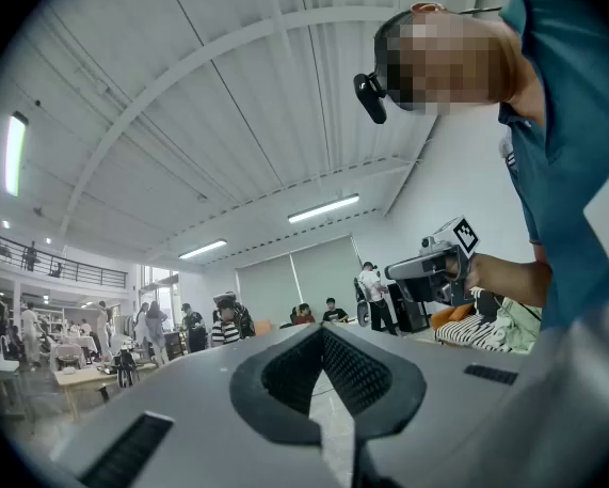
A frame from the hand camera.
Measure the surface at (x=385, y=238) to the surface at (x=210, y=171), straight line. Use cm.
377.5
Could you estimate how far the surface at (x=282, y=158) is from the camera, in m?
1.790
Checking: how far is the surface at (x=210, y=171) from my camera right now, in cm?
167.9
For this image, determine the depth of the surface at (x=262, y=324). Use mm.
3818
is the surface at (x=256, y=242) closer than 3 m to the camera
no
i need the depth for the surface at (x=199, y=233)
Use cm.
294.8
